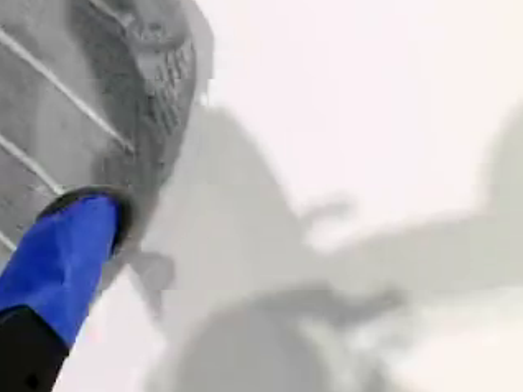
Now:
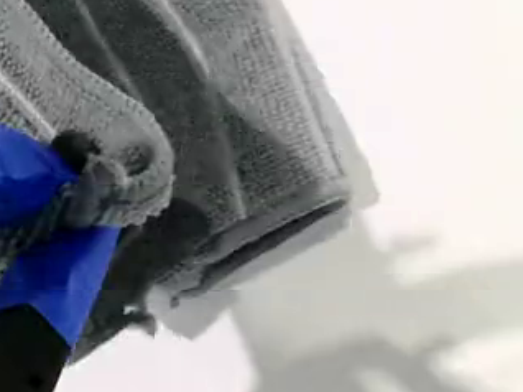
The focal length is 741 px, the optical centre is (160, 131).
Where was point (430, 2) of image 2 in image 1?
[258, 38]
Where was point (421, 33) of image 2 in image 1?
[250, 69]
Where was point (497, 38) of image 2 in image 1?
[319, 79]
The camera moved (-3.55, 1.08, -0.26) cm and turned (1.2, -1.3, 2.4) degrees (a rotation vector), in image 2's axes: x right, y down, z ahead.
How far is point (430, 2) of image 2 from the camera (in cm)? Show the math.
In image 1: (258, 38)
Lens distortion: small
Without the rotation = (258, 38) rotated by (-1.2, 1.3, -2.4) degrees = (271, 49)
Parallax in x = 271 - 430 = -159 px
Pixels from centre = 271 - 160 = 111 px
Depth = (focal length * move right - pixels from centre * move ahead) / parallax = (741 * (-3.55) - 111 * (-0.26)) / (-159) = (-2630.55 - (-28.86)) / (-159) = -2601.69 / (-159) = 16.4 cm
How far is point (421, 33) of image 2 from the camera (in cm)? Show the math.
In image 1: (250, 69)
Lens distortion: small
Without the rotation = (250, 69) rotated by (-1.2, 1.3, -2.4) degrees = (265, 80)
Parallax in x = 265 - 421 = -156 px
Pixels from centre = 265 - 160 = 105 px
Depth = (focal length * move right - pixels from centre * move ahead) / parallax = (741 * (-3.55) - 105 * (-0.26)) / (-156) = (-2630.55 - (-27.3)) / (-156) = -2603.25 / (-156) = 16.7 cm
